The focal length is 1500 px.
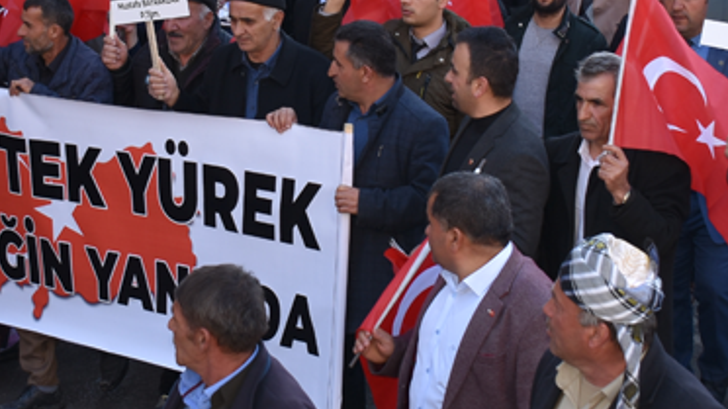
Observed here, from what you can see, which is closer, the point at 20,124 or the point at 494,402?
the point at 494,402

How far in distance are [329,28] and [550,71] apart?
1.23 metres

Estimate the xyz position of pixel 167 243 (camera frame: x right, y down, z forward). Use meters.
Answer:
(-0.77, 0.15, 5.86)

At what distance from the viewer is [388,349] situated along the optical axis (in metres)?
4.39

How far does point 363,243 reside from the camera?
18.1ft

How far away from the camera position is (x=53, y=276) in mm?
6163

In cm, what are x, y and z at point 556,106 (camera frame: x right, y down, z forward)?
(84, -43, 652)

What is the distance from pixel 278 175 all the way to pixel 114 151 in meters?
0.78

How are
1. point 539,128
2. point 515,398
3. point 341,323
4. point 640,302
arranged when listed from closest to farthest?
1. point 640,302
2. point 515,398
3. point 341,323
4. point 539,128

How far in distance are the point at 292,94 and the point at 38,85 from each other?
1.09m

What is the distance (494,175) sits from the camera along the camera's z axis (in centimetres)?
506

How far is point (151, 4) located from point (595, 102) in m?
1.85

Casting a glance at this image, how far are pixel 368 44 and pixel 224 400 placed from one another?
2080 mm

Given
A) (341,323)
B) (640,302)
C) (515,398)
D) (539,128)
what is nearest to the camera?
(640,302)

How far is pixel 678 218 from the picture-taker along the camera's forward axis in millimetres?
5444

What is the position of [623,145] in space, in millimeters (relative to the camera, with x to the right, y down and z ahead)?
(878, -199, 5043)

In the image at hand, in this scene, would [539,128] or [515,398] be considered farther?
[539,128]

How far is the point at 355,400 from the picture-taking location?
5.85m

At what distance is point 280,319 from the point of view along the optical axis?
18.4 feet

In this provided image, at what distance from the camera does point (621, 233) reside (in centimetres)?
508

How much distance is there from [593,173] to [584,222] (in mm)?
175

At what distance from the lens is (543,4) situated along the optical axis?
6.56 metres

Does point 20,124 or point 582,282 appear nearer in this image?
point 582,282
